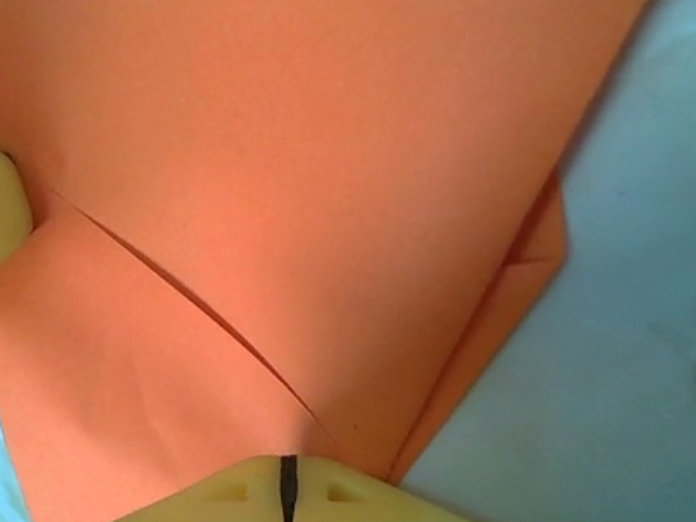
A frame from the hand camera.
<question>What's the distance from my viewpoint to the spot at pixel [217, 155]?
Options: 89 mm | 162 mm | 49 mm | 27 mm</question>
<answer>89 mm</answer>
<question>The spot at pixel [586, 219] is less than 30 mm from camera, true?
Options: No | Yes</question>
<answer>No</answer>
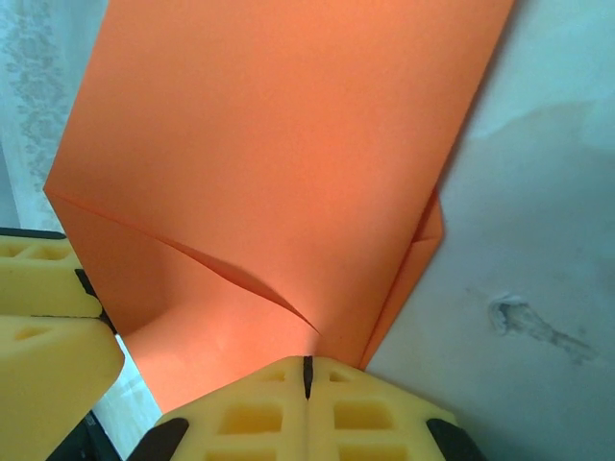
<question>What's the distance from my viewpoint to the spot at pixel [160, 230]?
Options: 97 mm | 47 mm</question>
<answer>97 mm</answer>
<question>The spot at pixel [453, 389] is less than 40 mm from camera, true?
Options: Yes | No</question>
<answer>No</answer>
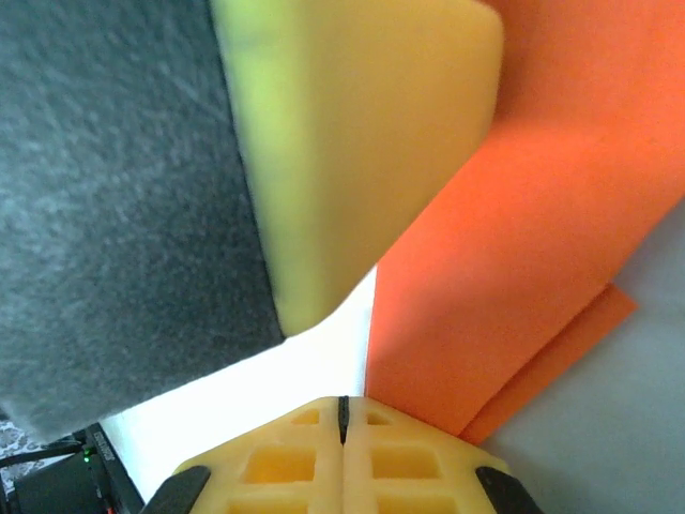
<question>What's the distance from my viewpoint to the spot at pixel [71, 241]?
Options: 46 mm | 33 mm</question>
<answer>33 mm</answer>
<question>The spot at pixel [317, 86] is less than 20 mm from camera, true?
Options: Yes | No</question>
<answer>No</answer>
